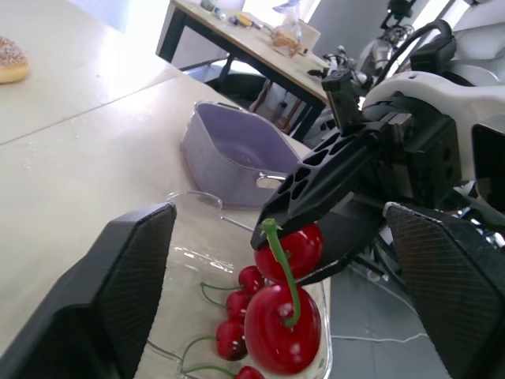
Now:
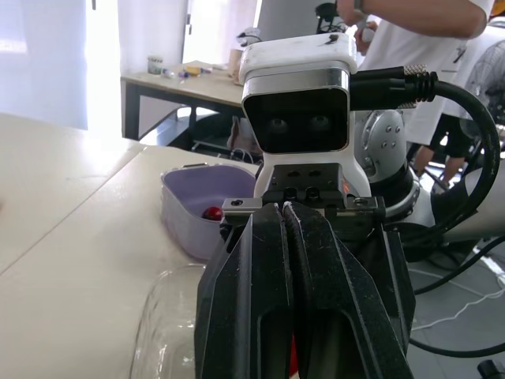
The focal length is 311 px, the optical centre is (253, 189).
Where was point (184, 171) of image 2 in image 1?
[218, 108]
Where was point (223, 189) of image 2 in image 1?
[249, 142]
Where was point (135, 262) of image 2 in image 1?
[145, 177]
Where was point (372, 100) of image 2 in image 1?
moved
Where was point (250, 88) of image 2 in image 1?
moved
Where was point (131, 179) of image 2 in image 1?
[159, 100]
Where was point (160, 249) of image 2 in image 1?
[172, 175]
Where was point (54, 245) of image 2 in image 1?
[70, 133]
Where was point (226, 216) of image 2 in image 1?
moved
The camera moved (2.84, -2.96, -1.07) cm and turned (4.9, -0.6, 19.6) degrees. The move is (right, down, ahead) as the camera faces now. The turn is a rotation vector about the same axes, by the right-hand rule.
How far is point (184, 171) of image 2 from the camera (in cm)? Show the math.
Match in image 1: (218, 108)
Lens distortion: small
With the camera's turn undone = (218, 108) rotated by (-4.9, 0.6, -19.6) degrees = (202, 151)
Disparity in y = 151 - 171 = -20 px
Pixels from centre = 151 - 189 = -38 px
Depth = (focal length × move down - pixels from centre × move ahead) / disparity = (311 × (-2.96) - (-38) × (-1.07)) / (-20) = (-920.56 - 40.66) / (-20) = -961.22 / (-20) = 48.1 cm
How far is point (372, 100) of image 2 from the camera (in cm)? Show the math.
Match in image 1: it moved, so can't triangulate
Depth by eye ≈ 12.1 cm
